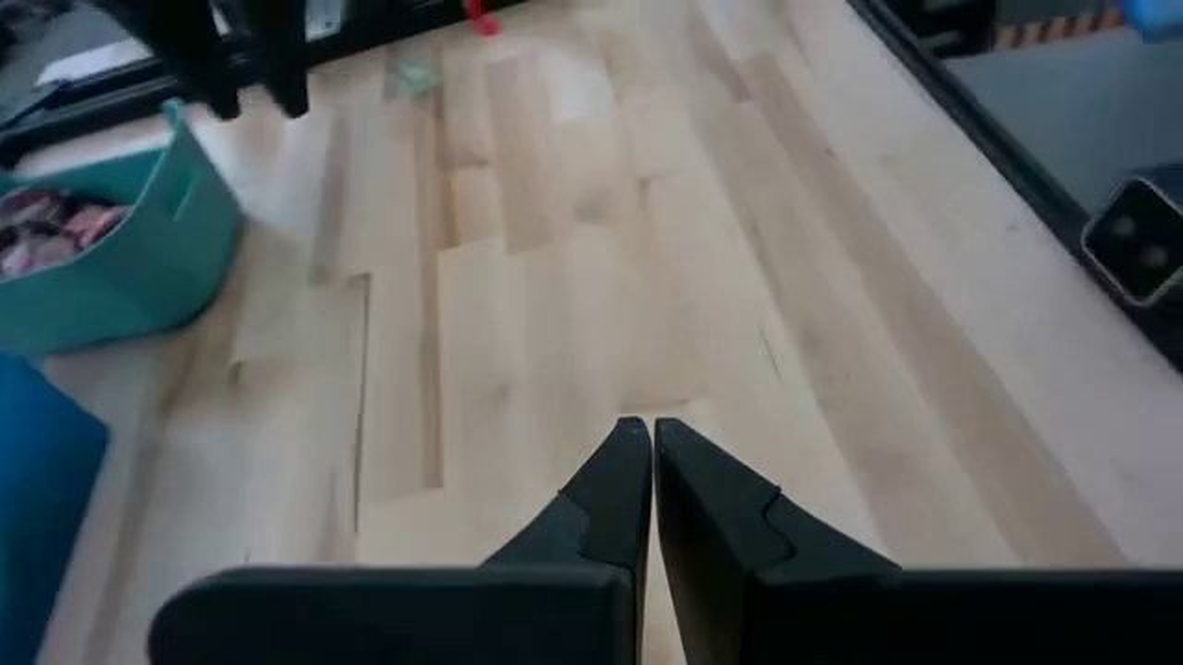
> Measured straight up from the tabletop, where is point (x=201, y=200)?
4.4 centimetres
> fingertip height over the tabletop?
15.2 centimetres
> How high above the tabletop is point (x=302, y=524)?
0.0 centimetres
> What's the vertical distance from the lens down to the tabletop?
25.3 centimetres
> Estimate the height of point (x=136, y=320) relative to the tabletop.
2.3 centimetres
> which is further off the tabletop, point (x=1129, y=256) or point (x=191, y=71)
point (x=191, y=71)
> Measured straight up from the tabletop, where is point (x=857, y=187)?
0.0 centimetres
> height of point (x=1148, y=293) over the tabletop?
2.2 centimetres
